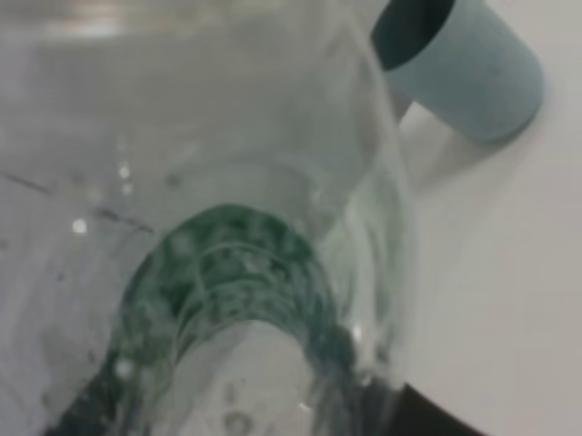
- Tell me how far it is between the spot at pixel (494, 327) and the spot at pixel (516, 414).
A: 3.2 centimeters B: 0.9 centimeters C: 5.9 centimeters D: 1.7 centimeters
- C
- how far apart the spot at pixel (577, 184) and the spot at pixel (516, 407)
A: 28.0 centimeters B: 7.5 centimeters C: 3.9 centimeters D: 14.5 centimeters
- D
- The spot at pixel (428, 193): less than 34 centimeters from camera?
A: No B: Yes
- A
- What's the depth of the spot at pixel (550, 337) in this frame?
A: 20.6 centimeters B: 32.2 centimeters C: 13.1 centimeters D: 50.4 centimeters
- B
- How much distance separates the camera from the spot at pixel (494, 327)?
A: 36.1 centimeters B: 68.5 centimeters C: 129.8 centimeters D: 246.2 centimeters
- A
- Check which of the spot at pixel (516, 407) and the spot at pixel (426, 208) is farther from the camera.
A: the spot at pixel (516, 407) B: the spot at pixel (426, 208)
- B
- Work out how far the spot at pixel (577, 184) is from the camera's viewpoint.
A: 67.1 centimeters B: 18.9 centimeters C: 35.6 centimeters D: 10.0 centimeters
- C
